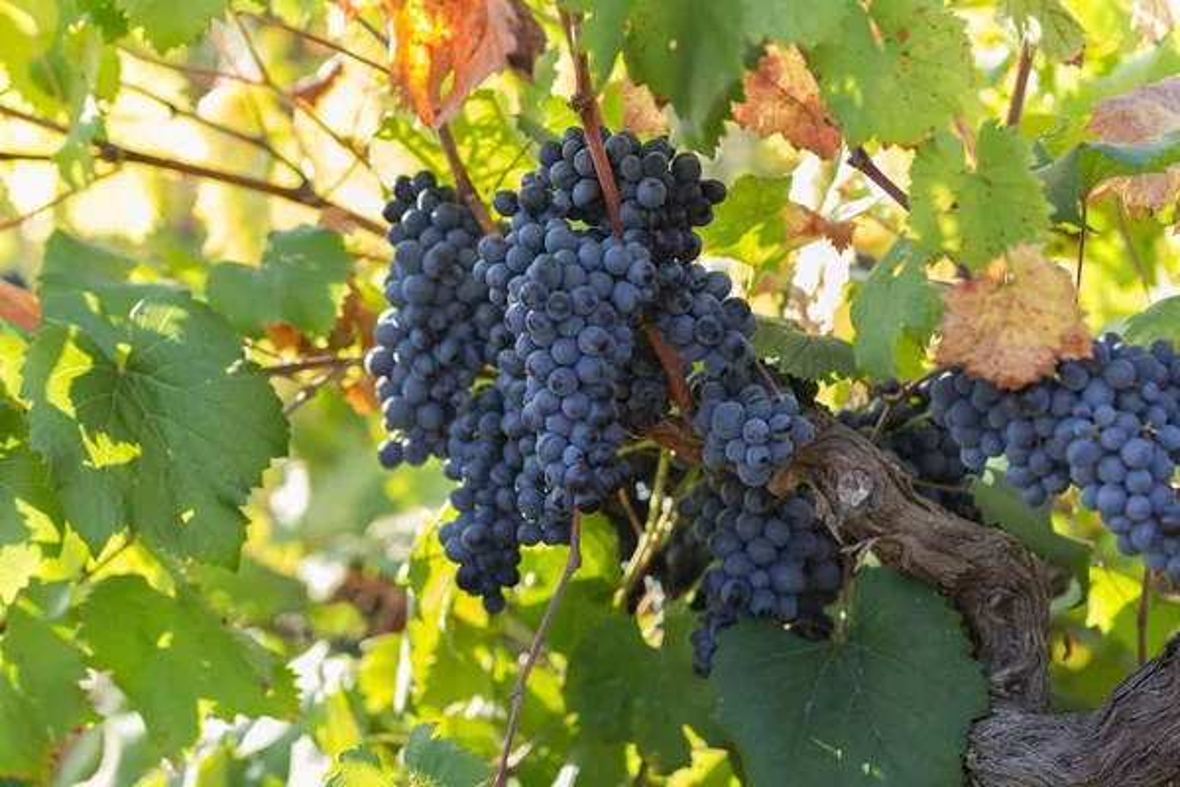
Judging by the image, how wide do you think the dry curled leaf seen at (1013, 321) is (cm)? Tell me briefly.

The dry curled leaf seen at (1013, 321): about 7.1 centimetres.

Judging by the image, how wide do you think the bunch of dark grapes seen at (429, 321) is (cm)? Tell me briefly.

The bunch of dark grapes seen at (429, 321): about 6.8 centimetres.

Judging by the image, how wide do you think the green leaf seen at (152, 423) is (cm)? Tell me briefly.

The green leaf seen at (152, 423): about 13.2 centimetres.

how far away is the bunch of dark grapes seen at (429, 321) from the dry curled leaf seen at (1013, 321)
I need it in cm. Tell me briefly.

About 32.5 centimetres apart.

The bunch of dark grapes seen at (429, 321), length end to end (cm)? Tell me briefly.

16.0 centimetres.

